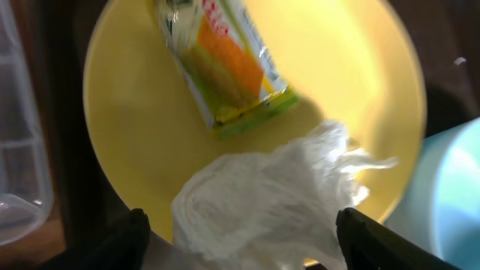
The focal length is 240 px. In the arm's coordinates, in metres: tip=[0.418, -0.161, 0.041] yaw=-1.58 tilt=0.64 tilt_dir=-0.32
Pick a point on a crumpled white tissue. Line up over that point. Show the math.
Crumpled white tissue: at (262, 206)
Spot straight below the gripper: (239, 221)
Offset right in the picture ≈ 0.008 m
Offset up in the picture ≈ 0.006 m
Picture right, in the arm's axes = (cos(yaw), sin(yaw)) = (cos(-1.58), sin(-1.58)) = (-0.009, -1.000)
Picture up, in the arm's axes = (-sin(yaw), cos(yaw)) = (1.000, -0.009)
Move = offset right × picture right + offset up × picture up = 0.008 × (-0.009, -1.000) + 0.006 × (1.000, -0.009) = (0.006, -0.008) m
New position = tip + move = (0.418, -0.161) + (0.006, -0.008) = (0.424, -0.169) m
Distance to move = √(0.006² + (-0.008)²) = 0.010 m
Already lined up (within 0.02 m)? 0.010 < 0.02, so yes
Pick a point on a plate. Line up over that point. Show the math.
Plate: at (143, 142)
Spot straight below the gripper: (239, 221)
Offset right in the picture ≈ -0.043 m
Offset up in the picture ≈ 0.034 m
Picture right, in the arm's axes = (cos(yaw), sin(yaw)) = (cos(-1.58), sin(-1.58)) = (-0.009, -1.000)
Picture up, in the arm's axes = (-sin(yaw), cos(yaw)) = (1.000, -0.009)
Move = offset right × picture right + offset up × picture up = -0.043 × (-0.009, -1.000) + 0.034 × (1.000, -0.009) = (0.034, 0.043) m
New position = tip + move = (0.418, -0.161) + (0.034, 0.043) = (0.452, -0.118) m
Distance to move = √(0.034² + 0.043²) = 0.055 m
Already lined up (within 0.02 m)? 0.055 ≥ 0.02, so no
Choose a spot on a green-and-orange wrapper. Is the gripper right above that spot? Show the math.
Green-and-orange wrapper: at (226, 63)
Spot straight below the gripper: (239, 221)
Offset right in the picture ≈ -0.003 m
Offset up in the picture ≈ 0.075 m
Picture right, in the arm's axes = (cos(yaw), sin(yaw)) = (cos(-1.58), sin(-1.58)) = (-0.009, -1.000)
Picture up, in the arm's axes = (-sin(yaw), cos(yaw)) = (1.000, -0.009)
Move = offset right × picture right + offset up × picture up = -0.003 × (-0.009, -1.000) + 0.075 × (1.000, -0.009) = (0.075, 0.002) m
New position = tip + move = (0.418, -0.161) + (0.075, 0.002) = (0.493, -0.159) m
Distance to move = √(0.075² + 0.002²) = 0.075 m
Lined up (within 0.02 m)? 0.075 ≥ 0.02, so no
